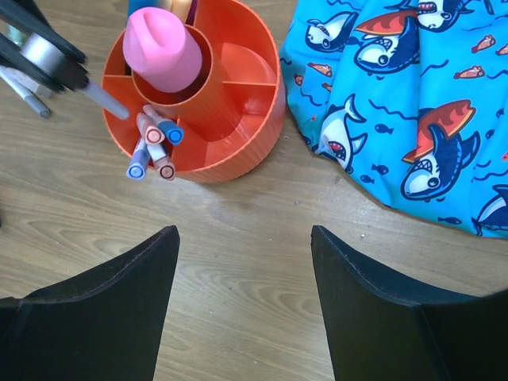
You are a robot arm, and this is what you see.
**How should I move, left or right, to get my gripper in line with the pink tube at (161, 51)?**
left

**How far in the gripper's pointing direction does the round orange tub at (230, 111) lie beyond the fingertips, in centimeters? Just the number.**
14.6

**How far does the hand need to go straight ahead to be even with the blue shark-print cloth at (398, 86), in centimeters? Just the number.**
16.7

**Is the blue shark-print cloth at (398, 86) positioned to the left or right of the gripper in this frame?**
right

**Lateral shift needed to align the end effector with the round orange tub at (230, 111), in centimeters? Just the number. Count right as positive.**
-1.5

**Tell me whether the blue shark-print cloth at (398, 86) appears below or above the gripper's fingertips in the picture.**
above

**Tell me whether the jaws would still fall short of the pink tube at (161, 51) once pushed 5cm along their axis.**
yes

